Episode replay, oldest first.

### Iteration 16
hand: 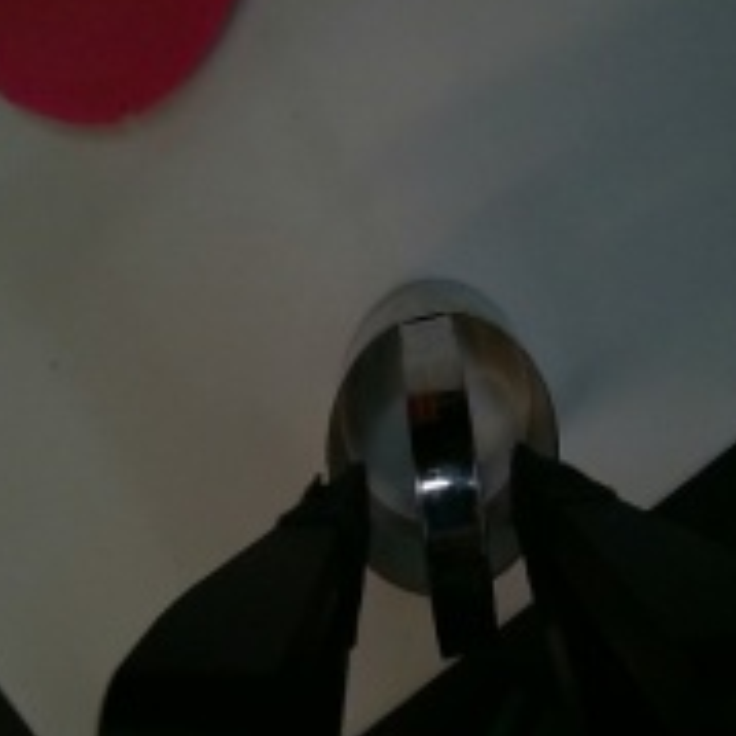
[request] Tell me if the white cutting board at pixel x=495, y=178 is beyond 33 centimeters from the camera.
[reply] no

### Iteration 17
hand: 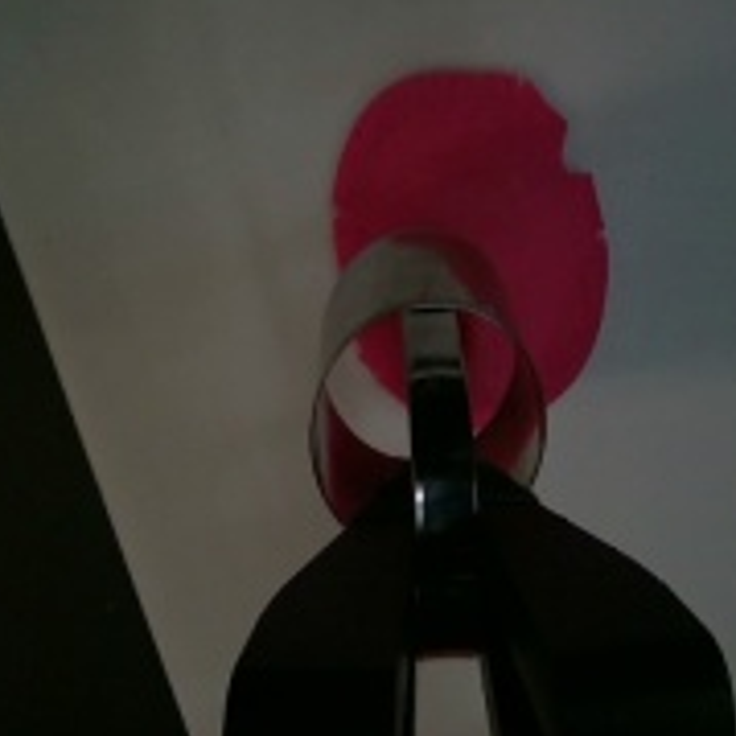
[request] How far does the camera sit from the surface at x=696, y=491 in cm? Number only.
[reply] 24.4
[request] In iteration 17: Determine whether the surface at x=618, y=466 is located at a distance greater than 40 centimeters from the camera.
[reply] no
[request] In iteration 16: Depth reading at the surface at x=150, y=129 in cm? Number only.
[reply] 20.5

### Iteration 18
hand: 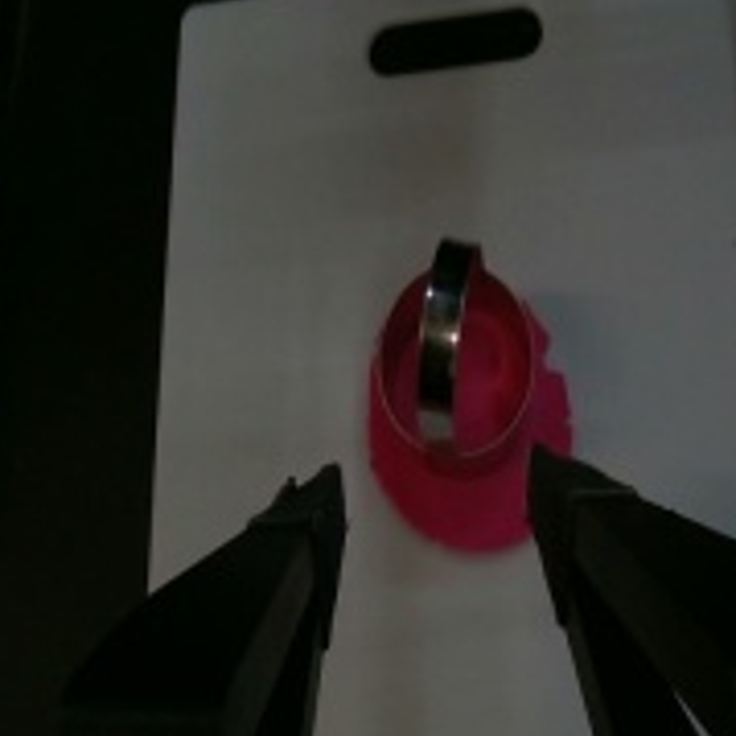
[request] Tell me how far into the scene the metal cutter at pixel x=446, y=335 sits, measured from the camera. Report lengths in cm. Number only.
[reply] 21.8
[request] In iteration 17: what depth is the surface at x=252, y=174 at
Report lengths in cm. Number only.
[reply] 23.2
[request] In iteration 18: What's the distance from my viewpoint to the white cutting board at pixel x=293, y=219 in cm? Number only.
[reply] 32.1
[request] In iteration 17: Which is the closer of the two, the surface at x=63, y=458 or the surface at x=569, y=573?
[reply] surface at x=569, y=573
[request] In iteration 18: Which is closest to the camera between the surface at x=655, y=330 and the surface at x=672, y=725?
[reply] surface at x=672, y=725
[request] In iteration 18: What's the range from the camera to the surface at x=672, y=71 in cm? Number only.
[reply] 30.1
